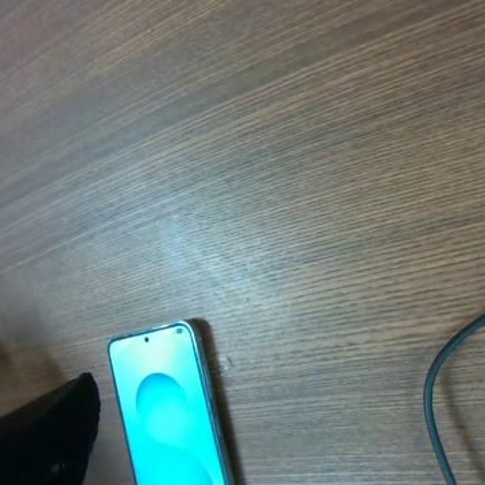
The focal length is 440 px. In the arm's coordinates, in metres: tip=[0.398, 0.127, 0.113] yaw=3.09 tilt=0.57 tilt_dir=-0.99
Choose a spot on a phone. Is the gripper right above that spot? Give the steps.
Phone: at (177, 451)
Where the gripper would land: (403, 320)
Offset right in the picture ≈ -0.131 m
Offset up in the picture ≈ -0.085 m
Picture right, in the arm's axes = (cos(yaw), sin(yaw)) = (cos(3.09), sin(3.09)) = (-0.999, 0.052)
Picture up, in the arm's axes = (-sin(yaw), cos(yaw)) = (-0.052, -0.999)
Move = offset right × picture right + offset up × picture up = -0.131 × (-0.999, 0.052) + (-0.085) × (-0.052, -0.999) = (0.135, 0.078) m
Target = tip + move = (0.398, 0.127) + (0.135, 0.078) = (0.533, 0.205) m
Length of the move = √(0.135² + 0.078²) = 0.156 m
Lined up (within 0.02 m)? 0.156 ≥ 0.02, so no
